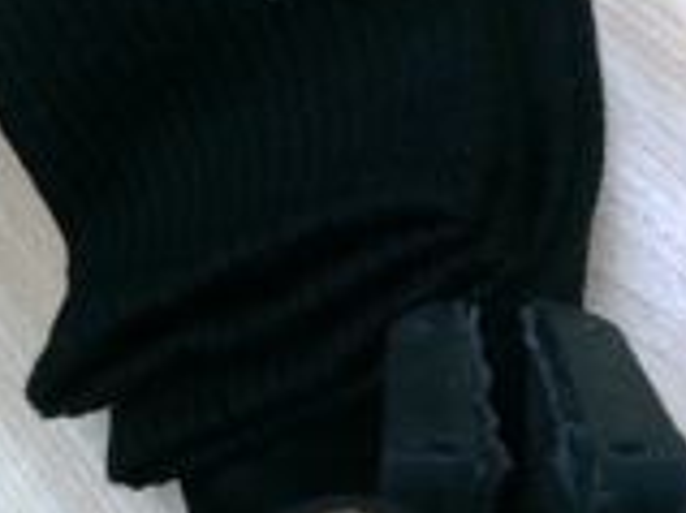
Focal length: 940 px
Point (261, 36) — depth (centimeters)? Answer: 12.0 cm
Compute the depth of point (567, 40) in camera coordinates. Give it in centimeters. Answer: 12.6 cm
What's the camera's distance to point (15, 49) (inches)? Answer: 4.6 in
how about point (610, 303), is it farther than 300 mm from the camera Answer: nope
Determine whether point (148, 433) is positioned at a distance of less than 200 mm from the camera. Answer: yep
